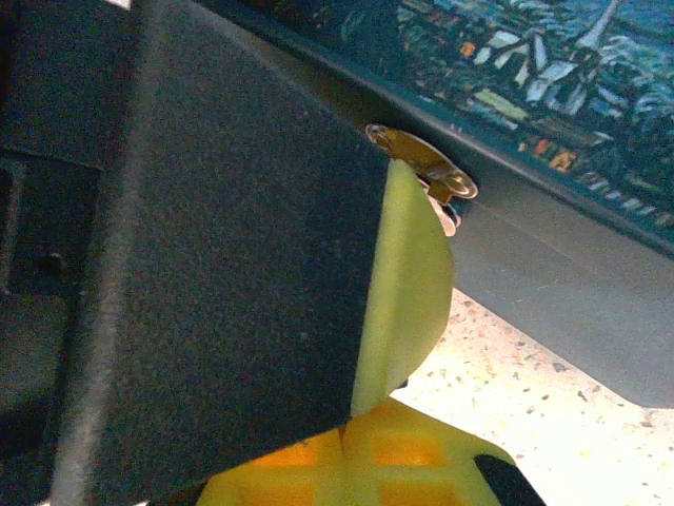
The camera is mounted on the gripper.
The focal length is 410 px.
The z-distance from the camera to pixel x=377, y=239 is 6 centimetres.
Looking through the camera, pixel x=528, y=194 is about 7 centimetres away.
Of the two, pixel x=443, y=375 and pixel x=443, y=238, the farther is pixel x=443, y=375.
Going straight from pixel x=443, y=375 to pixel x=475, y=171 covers 11 centimetres.
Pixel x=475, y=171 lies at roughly 7 centimetres from the camera.
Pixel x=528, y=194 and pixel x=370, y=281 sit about 3 centimetres from each other.
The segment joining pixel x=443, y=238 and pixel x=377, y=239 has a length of 2 centimetres.
